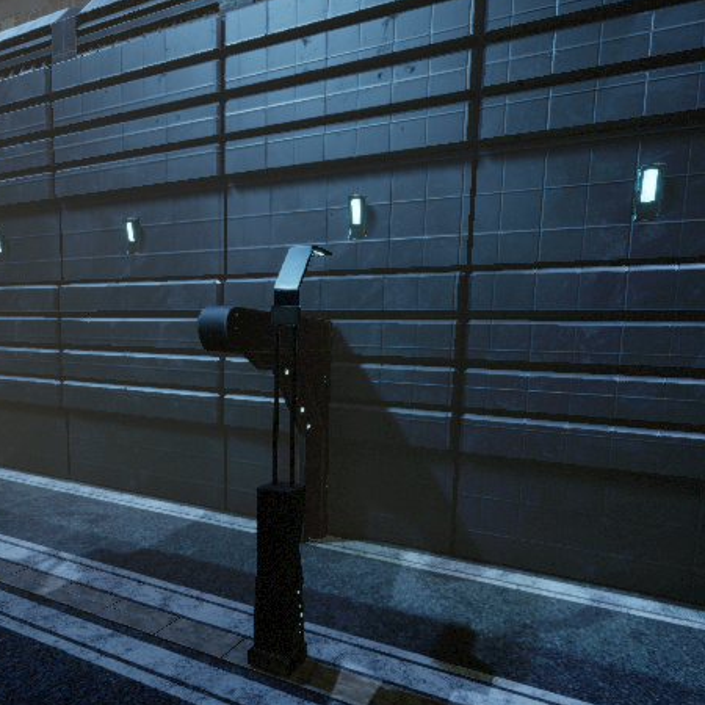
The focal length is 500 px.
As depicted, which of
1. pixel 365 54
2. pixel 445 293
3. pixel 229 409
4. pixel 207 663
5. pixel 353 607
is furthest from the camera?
pixel 229 409

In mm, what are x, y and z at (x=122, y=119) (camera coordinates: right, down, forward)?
(-6052, -6021, 14124)

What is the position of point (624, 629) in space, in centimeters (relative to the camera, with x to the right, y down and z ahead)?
(439, 447, 757)

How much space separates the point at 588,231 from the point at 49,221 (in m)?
14.7

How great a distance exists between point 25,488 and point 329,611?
1124cm

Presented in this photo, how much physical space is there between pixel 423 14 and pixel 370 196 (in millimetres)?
3384

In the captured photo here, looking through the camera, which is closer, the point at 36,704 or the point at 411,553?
the point at 36,704

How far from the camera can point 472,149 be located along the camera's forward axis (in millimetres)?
10289

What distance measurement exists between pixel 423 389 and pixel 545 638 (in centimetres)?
501

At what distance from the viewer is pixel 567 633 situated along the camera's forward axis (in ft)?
24.2

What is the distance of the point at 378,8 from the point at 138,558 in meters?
12.1

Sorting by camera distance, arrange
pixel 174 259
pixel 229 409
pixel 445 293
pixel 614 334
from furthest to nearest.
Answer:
pixel 174 259
pixel 229 409
pixel 445 293
pixel 614 334

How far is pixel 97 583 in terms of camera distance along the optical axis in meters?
8.63

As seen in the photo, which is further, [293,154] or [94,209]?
[94,209]

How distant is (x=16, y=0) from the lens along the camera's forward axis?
37.8 metres

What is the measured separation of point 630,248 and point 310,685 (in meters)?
8.71

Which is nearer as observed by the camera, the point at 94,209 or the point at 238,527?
the point at 238,527

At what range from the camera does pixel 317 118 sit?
11.5 metres

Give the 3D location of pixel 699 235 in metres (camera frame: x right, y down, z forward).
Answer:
(5.81, -1.90, 8.65)

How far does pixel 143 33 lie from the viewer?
46.8 ft

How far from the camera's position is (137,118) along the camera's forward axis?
45.9ft

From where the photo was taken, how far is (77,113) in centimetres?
1461

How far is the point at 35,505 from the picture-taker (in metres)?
12.8
